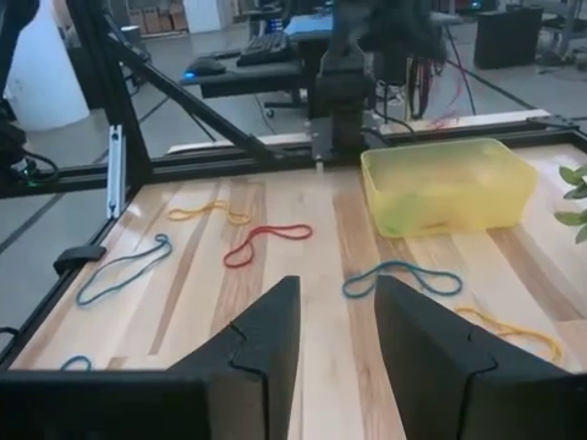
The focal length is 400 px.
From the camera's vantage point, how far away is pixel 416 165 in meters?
0.549

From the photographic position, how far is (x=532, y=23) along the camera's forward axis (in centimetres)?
387.4

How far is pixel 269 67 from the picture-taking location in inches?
45.13

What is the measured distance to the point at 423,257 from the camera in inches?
17.17

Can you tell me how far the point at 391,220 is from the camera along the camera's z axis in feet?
1.506

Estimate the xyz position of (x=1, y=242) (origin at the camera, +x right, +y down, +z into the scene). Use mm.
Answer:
(-1711, 133, 2345)

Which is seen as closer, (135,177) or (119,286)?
(119,286)

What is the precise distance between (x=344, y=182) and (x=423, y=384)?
54.8 centimetres

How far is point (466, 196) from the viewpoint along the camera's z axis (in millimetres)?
437

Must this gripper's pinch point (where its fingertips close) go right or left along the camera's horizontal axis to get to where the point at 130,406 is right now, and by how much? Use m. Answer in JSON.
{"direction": "left", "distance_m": 0.028}

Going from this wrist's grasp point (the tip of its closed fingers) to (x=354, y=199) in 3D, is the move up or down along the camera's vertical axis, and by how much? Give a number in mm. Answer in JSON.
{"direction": "up", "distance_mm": 48}

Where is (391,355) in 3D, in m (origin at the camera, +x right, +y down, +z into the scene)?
(0.023, 0.031, 0.091)

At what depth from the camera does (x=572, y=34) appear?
4.039m

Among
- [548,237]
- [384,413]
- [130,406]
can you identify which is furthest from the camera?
[548,237]

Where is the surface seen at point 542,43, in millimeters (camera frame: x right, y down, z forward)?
(2697, -1917, 4220)

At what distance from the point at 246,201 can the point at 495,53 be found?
4350 mm

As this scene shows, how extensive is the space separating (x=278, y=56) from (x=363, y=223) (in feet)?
2.694

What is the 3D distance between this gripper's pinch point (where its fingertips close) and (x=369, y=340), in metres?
0.262

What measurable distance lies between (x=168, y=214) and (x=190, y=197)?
53 millimetres

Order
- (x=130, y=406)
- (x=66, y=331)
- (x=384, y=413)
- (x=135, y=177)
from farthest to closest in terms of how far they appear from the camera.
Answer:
(x=135, y=177) > (x=66, y=331) > (x=384, y=413) > (x=130, y=406)

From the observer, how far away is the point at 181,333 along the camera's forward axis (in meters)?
0.384

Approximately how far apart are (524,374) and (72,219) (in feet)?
9.386

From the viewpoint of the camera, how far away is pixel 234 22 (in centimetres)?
445.9

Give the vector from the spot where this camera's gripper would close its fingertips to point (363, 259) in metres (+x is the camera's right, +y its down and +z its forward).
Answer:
(0.066, 0.025, 0.338)

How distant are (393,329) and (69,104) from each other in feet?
14.512

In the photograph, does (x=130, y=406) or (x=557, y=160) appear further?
(x=557, y=160)
